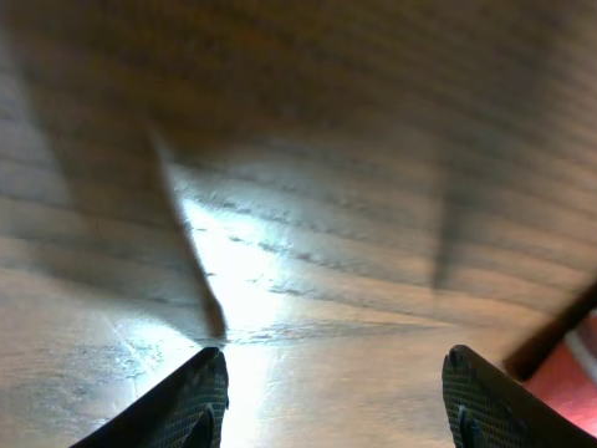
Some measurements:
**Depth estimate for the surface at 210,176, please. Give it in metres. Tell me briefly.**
The depth of the surface at 210,176 is 0.075 meters.

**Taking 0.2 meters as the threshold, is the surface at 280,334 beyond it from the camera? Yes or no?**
No.

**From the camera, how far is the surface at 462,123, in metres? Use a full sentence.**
Seen from the camera, the surface at 462,123 lies at a depth of 0.077 meters.

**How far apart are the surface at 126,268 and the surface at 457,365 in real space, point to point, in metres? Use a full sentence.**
The 3D distance between the surface at 126,268 and the surface at 457,365 comes to 0.072 meters.

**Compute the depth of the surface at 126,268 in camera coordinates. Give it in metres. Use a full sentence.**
From the viewpoint of this photo, the surface at 126,268 is 0.083 meters away.

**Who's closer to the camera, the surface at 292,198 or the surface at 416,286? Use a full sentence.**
When the surface at 292,198 and the surface at 416,286 are compared by distance to the camera, the closer is the surface at 292,198.

